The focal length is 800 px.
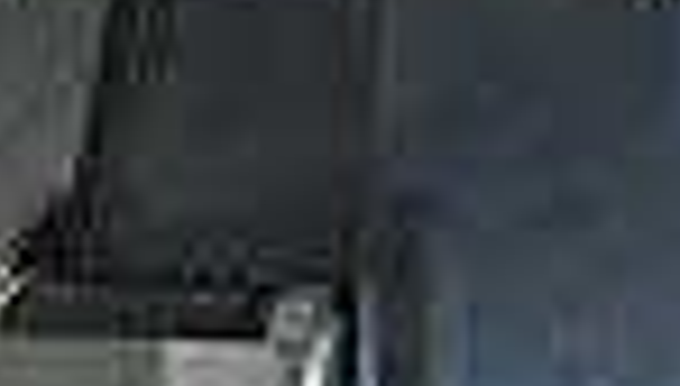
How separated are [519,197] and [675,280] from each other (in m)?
0.08

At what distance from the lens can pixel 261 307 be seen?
354 millimetres

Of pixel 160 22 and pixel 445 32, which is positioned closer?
pixel 445 32

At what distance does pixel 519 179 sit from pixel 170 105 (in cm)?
22.6

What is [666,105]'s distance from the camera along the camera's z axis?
1.371 feet

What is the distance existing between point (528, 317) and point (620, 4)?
16.8 cm

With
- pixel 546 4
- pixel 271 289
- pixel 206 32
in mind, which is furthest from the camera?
pixel 206 32

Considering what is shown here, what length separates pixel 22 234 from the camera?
476 millimetres

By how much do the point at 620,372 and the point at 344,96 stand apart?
21.1 cm

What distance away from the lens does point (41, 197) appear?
48.1 centimetres

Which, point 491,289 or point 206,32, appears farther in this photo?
point 206,32

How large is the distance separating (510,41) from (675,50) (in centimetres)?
7.7

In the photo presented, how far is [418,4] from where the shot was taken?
0.46 meters

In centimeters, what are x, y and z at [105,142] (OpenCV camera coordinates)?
(-15.2, -3.3, 50.4)

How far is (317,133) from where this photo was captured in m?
0.49

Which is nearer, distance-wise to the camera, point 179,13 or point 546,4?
point 546,4

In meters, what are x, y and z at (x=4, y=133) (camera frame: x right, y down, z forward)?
(-0.221, -0.039, 0.502)

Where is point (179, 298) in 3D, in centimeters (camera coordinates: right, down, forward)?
(-7.4, 4.8, 36.4)

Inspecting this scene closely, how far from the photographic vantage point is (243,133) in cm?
49.9

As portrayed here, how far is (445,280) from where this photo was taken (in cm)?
41.5

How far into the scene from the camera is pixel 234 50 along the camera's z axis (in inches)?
20.65

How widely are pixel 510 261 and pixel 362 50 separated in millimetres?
165

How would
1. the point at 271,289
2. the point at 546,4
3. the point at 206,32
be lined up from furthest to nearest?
the point at 206,32, the point at 546,4, the point at 271,289
